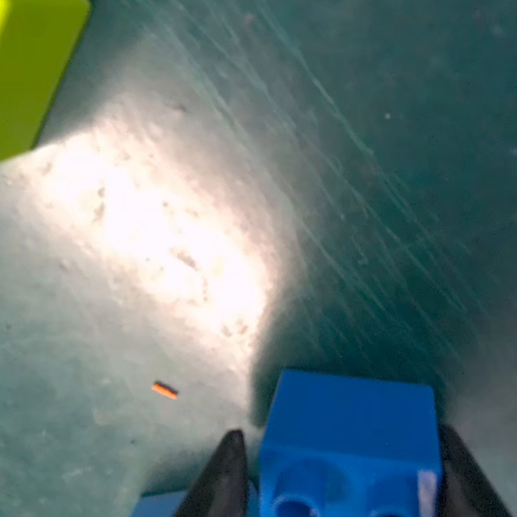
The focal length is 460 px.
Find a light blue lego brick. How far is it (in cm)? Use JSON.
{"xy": [350, 463], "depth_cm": 7.7}
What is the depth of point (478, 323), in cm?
8.9
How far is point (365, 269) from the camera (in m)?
0.088
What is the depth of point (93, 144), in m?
0.086
